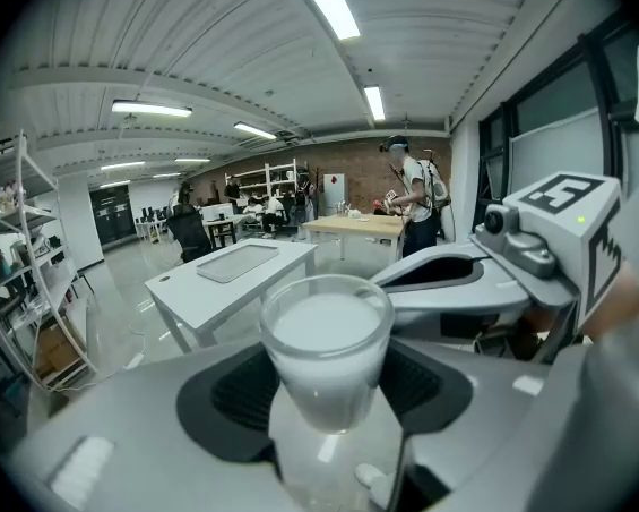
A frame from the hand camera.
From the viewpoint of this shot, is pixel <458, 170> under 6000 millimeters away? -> Yes
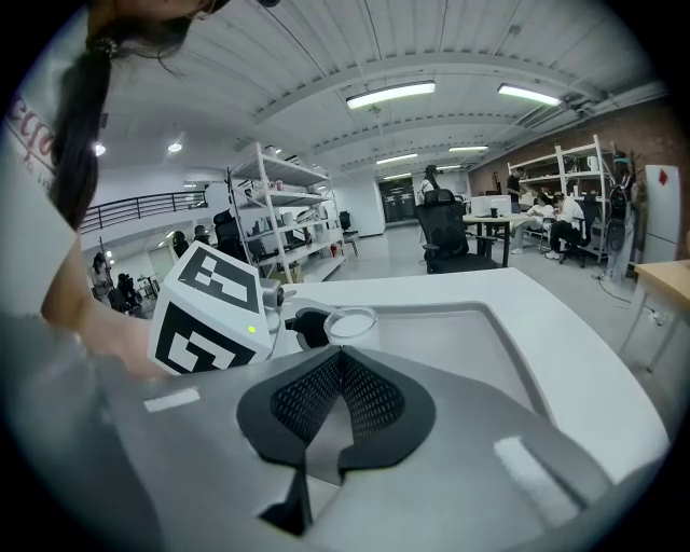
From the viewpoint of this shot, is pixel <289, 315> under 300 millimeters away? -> Yes
